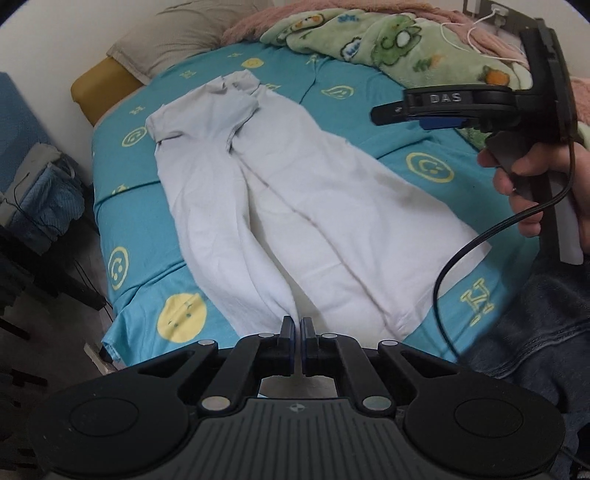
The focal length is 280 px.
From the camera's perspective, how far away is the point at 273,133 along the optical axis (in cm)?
42.2

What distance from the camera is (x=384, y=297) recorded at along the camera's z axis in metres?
0.27

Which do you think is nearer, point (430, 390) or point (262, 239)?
point (430, 390)

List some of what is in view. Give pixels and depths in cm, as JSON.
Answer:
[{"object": "turquoise sheet", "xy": [369, 85], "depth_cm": 52.5}, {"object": "white shirt", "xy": [280, 192], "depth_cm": 35.0}]

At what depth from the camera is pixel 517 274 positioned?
10.53 inches

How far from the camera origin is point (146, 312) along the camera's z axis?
0.31m

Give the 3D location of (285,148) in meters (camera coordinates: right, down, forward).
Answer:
(-0.018, -0.165, 0.395)

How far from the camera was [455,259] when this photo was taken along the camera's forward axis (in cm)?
26.9

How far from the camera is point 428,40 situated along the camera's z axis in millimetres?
406

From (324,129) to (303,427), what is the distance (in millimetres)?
472

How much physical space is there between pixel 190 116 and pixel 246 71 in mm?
227

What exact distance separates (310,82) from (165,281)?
552 mm

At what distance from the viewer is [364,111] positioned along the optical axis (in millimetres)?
487

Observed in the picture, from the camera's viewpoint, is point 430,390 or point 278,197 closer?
point 430,390

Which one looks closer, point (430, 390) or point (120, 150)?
point (430, 390)

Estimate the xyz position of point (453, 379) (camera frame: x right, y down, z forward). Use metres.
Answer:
(0.045, 0.035, 0.065)

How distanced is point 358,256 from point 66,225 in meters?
1.03

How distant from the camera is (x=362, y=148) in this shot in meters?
0.38
